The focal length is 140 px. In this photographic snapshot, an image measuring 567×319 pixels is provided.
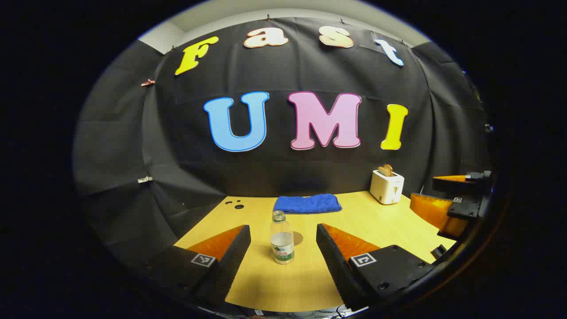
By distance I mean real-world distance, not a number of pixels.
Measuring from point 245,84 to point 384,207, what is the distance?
1.01m

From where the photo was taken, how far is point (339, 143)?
2.241 feet

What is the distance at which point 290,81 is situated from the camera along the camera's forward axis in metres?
0.58

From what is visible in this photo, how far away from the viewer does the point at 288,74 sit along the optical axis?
56.9 cm

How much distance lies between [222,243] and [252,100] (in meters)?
0.66

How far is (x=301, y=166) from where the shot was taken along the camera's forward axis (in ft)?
2.40

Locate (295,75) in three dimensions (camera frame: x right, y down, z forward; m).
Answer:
(0.044, -0.474, 0.571)

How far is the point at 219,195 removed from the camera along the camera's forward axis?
2.671 feet

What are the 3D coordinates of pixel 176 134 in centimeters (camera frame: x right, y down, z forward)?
(-64.5, -18.5, 64.2)

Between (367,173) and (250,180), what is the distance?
0.68m

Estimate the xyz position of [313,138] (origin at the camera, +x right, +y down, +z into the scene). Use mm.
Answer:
(130, -131, 679)

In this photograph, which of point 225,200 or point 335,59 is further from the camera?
point 225,200

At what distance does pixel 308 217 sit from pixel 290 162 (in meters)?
0.32

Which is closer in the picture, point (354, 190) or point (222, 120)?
point (222, 120)

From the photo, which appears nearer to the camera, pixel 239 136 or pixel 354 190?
pixel 239 136

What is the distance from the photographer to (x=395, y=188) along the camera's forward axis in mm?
588

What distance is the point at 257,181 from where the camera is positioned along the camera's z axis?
764 mm

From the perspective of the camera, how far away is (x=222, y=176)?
2.450 feet

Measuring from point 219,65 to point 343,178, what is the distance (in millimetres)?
1009

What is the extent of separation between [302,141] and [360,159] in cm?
35.1

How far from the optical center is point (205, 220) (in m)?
0.58
